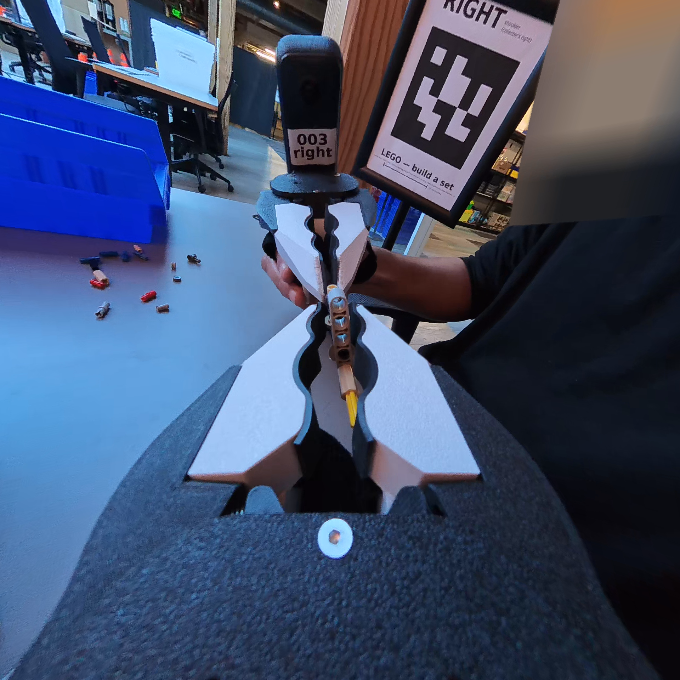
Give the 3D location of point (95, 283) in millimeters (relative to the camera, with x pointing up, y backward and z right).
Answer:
(50, -255, -218)

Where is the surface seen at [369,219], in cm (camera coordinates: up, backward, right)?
(8.4, -20.0, 2.1)

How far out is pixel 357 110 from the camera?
659 millimetres

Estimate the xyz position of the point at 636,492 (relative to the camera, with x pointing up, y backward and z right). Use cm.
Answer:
(-10.6, -19.8, 20.6)

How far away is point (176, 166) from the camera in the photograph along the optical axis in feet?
9.455

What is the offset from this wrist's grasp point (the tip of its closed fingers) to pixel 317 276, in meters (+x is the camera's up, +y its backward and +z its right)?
(0.021, -0.005, -0.012)

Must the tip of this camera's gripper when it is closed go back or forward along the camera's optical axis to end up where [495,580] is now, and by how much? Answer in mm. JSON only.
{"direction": "back", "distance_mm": 108}

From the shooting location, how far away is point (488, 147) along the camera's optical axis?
0.487 meters

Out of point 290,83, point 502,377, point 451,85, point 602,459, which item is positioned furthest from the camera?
point 451,85

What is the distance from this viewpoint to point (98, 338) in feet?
0.708

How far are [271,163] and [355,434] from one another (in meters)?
5.706

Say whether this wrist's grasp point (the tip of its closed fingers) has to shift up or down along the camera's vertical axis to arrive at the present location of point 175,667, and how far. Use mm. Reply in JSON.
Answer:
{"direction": "down", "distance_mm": 57}

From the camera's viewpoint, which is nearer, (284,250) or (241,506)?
(241,506)

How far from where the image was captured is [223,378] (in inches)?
3.56

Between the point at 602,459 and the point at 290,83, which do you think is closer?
the point at 290,83

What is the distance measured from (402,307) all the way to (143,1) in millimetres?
7745

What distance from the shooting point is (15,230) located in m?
0.287

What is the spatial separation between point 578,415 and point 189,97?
2.891 meters

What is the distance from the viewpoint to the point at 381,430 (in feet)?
0.242

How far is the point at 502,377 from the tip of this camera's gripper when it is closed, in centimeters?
23.3

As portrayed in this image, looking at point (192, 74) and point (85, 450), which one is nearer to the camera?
point (85, 450)

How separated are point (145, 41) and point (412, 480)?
738.1 centimetres

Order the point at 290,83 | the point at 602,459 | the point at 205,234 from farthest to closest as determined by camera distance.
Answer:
the point at 205,234
the point at 602,459
the point at 290,83

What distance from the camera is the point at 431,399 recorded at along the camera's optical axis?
0.083 m

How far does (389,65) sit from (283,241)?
53.5cm

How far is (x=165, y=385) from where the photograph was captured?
0.202 metres

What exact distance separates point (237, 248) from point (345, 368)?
343 millimetres
